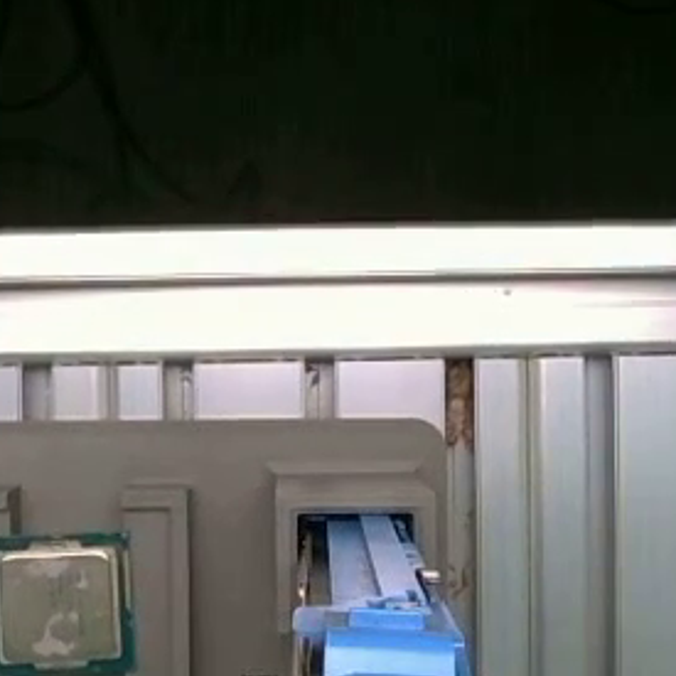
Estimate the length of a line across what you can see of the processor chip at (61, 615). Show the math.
Physical span: about 3.6 cm
Opposite edges: (58, 540), (64, 672)
Apparent span = sqrt((64 - 58)^2 + (672 - 540)^2) = 132 px
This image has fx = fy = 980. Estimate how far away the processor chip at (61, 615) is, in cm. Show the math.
Distance from the camera = focal length * physical span / apparent span = 980 * 3.6 / 132 = 26.7 cm
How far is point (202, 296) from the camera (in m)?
0.277
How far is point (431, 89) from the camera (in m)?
1.117
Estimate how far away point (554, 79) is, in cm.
112.1
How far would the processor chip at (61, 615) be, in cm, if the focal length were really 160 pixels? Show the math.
Distance from the camera = focal length * physical span / apparent span = 160 * 3.6 / 132 = 4.4 cm
